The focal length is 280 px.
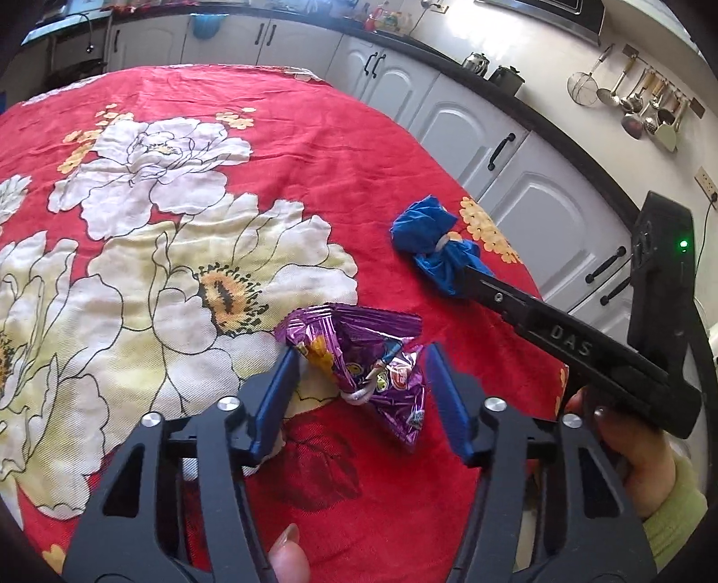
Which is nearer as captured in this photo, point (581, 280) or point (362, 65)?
point (581, 280)

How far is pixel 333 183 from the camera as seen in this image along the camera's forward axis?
8.34 inches

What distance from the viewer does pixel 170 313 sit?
105mm

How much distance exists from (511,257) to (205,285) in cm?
26.1

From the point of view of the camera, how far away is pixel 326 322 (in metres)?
0.11

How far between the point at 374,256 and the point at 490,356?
10.6cm

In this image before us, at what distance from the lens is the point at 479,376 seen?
157 mm

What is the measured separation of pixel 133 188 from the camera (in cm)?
12.8

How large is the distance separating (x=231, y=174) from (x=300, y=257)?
88 mm

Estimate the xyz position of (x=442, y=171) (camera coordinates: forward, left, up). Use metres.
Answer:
(0.301, -0.100, 0.137)

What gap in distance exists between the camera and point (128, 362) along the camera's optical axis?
0.272ft

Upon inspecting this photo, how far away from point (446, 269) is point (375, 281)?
53mm

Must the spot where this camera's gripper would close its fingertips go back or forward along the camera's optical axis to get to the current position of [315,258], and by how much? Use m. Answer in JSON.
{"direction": "forward", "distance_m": 0.028}

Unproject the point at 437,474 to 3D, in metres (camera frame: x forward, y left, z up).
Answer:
(0.110, -0.039, -0.093)

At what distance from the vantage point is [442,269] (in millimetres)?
182

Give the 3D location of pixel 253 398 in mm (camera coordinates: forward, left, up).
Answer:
(81, 34, -37)

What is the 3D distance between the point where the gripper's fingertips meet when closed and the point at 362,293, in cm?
4.0

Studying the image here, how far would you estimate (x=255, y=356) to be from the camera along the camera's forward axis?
0.369 ft

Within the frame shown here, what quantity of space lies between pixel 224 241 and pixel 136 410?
9.9 cm

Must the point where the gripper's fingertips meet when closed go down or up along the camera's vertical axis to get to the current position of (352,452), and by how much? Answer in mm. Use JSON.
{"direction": "down", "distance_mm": 37}

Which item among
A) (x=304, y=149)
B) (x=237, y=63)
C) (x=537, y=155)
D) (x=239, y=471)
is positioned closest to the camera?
(x=239, y=471)

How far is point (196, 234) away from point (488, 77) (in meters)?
1.38

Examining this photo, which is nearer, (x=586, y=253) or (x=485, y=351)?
(x=485, y=351)

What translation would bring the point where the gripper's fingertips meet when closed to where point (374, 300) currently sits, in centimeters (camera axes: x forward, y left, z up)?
(2.7, -1.0, 2.7)

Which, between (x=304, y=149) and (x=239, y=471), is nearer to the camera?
(x=239, y=471)

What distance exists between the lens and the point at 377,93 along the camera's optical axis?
96.3 cm

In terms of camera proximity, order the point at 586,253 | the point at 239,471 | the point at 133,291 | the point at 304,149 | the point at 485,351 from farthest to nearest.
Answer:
the point at 586,253 > the point at 304,149 > the point at 485,351 > the point at 133,291 > the point at 239,471
